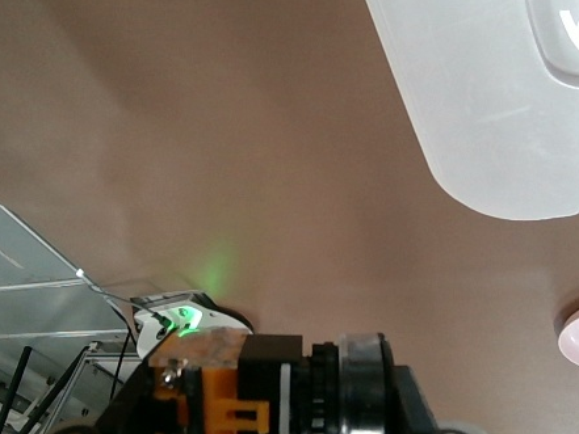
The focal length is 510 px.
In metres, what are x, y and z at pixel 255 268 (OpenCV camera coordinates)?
(-0.048, 0.072, 0.721)

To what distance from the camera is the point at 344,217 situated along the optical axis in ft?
1.958

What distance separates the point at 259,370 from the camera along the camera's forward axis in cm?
13.1

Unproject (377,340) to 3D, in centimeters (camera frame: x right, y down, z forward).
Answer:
(2.6, 3.6, 14.9)

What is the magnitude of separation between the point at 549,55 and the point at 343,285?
497mm

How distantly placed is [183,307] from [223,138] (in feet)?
1.284

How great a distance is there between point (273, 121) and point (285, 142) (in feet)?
0.093

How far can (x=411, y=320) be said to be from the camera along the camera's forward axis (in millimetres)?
740

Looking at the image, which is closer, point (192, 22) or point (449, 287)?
point (192, 22)

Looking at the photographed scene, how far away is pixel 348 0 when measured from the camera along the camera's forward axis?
0.397m

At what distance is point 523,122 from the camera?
0.276 metres

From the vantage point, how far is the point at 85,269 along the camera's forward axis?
2.733 ft

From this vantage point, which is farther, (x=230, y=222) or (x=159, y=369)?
(x=230, y=222)

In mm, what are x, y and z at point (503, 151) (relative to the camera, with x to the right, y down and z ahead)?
(125, -39, 293)

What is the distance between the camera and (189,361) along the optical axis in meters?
0.136

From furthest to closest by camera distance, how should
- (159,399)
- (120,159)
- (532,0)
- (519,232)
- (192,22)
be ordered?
(120,159) > (519,232) > (192,22) > (532,0) > (159,399)

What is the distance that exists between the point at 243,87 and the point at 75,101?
19.6 cm

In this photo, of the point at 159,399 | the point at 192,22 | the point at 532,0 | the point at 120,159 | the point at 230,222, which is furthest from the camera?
the point at 230,222

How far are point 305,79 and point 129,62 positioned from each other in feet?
0.568

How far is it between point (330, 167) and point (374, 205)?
7.2 centimetres

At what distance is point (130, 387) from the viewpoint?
14.0cm

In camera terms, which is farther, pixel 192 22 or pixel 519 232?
pixel 519 232

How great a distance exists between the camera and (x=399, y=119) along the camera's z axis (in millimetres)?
472
